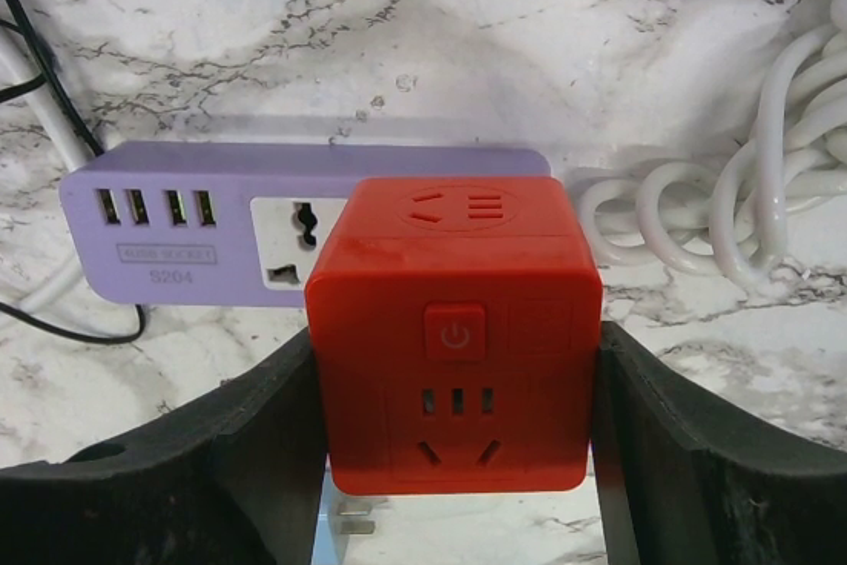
<question>Where, right or left, would the purple power strip be in a left-right mirrored copy of the picture?</question>
<answer>right</answer>
<question>To push the purple power strip toward the red plastic cube socket, which side of the purple power strip does my hand go on, right or left, from the camera's view?</question>
<answer>left</answer>
